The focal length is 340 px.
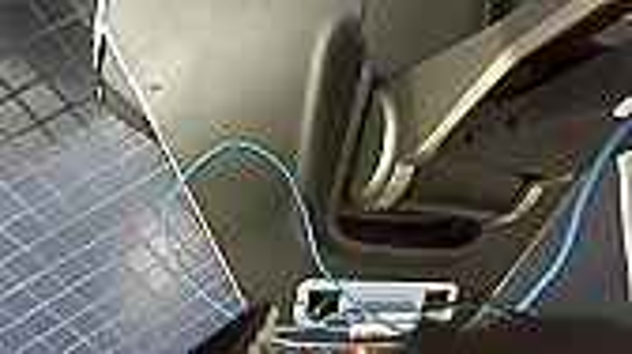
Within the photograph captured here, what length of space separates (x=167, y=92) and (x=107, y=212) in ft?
1.336

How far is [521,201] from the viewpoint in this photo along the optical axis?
32.0 cm

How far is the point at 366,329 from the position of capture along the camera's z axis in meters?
0.364

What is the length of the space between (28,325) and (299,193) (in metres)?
0.614

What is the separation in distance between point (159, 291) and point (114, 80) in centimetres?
50.0

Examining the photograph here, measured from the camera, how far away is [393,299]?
0.404m

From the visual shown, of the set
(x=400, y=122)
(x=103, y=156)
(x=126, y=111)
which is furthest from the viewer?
(x=103, y=156)

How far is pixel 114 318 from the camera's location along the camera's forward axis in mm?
652

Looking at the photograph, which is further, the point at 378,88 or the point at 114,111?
the point at 114,111

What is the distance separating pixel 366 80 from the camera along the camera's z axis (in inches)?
11.98

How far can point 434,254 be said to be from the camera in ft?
1.257

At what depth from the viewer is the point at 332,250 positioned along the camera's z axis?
0.362m

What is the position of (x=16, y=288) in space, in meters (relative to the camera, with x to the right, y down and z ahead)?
(-0.512, 0.176, 0.581)

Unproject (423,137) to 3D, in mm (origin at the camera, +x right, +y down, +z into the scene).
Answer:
(84, -37, 255)

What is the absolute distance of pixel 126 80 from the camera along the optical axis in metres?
0.284

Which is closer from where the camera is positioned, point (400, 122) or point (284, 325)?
point (400, 122)

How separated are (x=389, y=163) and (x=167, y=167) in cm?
46.0

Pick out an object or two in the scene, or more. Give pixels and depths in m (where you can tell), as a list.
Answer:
- floor (58, 246): 0.584 m
- thin blue cable (235, 144)
